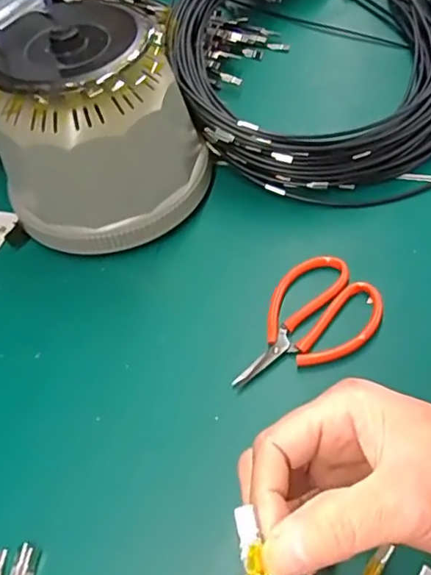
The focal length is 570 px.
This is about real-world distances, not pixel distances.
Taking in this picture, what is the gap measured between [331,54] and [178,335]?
36.0cm

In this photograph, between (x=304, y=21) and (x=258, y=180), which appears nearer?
(x=258, y=180)

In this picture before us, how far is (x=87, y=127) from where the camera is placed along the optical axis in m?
0.385

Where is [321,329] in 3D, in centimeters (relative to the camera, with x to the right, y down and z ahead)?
(7.4, 2.7, 39.9)

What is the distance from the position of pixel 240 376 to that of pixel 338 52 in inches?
15.16

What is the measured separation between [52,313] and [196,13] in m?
0.307

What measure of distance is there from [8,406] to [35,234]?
12.9cm

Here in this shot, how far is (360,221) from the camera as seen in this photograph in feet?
1.479

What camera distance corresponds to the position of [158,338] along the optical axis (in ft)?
1.372

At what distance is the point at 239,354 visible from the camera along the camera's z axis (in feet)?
1.323

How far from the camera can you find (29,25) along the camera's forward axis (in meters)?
0.414

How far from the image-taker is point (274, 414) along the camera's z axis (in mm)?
382

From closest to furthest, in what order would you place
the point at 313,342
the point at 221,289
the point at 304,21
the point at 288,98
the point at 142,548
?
the point at 142,548 < the point at 313,342 < the point at 221,289 < the point at 288,98 < the point at 304,21

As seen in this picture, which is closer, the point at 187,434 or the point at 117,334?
the point at 187,434

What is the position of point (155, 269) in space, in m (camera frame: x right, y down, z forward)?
(-0.044, -0.016, 0.452)

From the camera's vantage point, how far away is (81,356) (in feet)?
1.374

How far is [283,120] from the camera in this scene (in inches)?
21.66

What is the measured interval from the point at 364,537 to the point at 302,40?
1.772 ft

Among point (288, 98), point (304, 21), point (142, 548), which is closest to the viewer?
point (142, 548)

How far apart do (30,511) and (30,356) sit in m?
0.100

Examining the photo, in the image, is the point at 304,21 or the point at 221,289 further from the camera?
the point at 304,21

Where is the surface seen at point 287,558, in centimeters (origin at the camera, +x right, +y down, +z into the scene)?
(2.6, 9.0, 21.2)

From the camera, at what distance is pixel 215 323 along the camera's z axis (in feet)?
1.384
